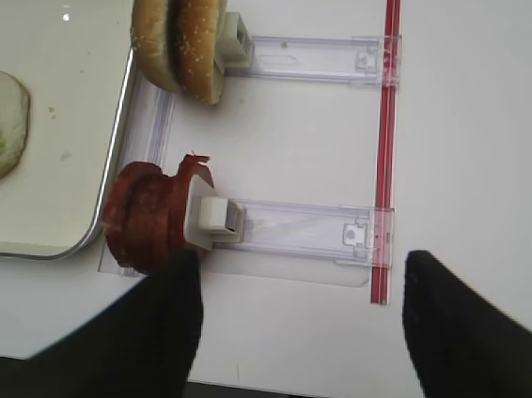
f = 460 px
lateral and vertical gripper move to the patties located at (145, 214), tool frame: 8.9 centimetres left, 5.1 centimetres down
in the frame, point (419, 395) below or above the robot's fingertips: below
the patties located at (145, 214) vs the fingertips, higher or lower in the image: higher
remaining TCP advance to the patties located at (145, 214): 13.3 centimetres
